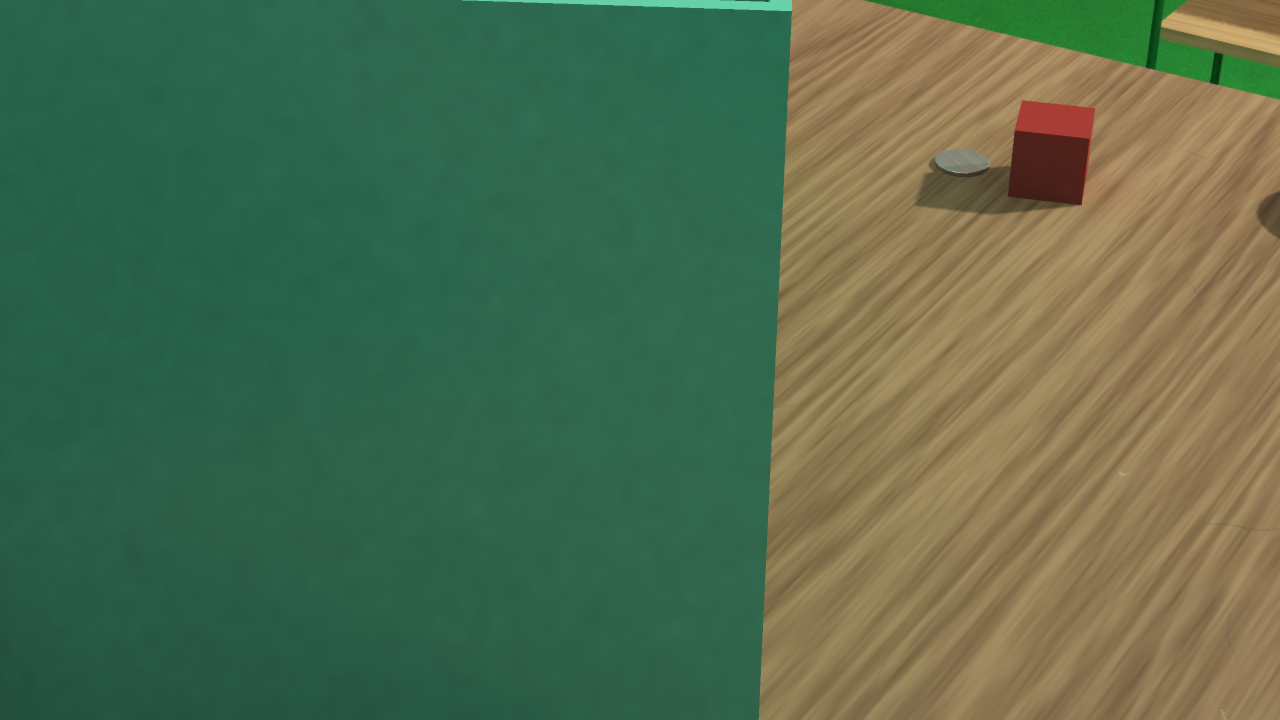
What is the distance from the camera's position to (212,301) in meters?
0.531

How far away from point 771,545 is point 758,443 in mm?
157

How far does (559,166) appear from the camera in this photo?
508 mm

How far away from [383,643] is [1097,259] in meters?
0.377

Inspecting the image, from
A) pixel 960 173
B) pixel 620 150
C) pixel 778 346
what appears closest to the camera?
pixel 620 150

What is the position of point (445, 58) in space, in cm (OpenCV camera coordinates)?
(-4.2, -6.5, 49.6)

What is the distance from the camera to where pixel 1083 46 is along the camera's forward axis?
2742 mm

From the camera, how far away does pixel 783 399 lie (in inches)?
30.17

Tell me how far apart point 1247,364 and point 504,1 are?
39.2cm

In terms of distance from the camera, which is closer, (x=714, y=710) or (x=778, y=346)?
(x=714, y=710)

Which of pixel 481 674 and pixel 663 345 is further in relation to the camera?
pixel 481 674

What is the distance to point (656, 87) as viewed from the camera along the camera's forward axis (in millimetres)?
496

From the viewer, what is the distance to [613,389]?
537 mm

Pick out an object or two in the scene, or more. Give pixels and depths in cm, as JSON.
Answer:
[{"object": "block", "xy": [1051, 152], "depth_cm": 88.2}]

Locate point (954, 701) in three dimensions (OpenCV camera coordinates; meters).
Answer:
(0.087, 0.095, 0.632)

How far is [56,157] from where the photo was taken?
514mm

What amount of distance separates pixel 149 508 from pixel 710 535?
13.9 cm

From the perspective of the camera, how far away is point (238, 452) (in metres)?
0.553
